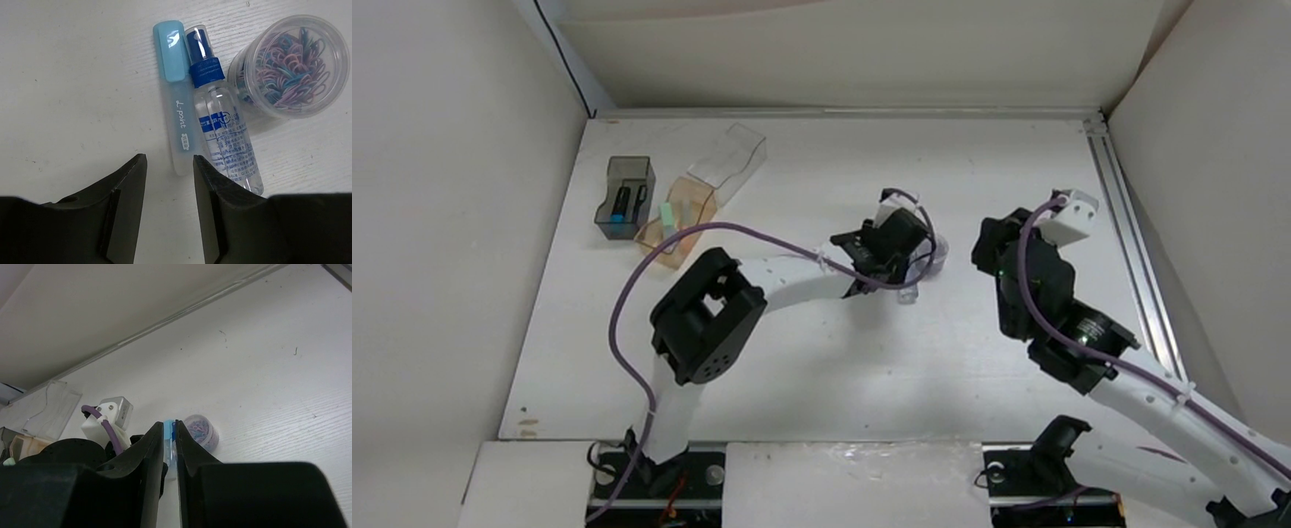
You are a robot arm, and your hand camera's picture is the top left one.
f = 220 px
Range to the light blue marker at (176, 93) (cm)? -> 16.1 cm
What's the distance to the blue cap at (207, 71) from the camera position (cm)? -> 15.0 cm
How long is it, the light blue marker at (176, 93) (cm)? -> 11.8 cm
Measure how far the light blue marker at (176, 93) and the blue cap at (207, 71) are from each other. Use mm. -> 28 mm
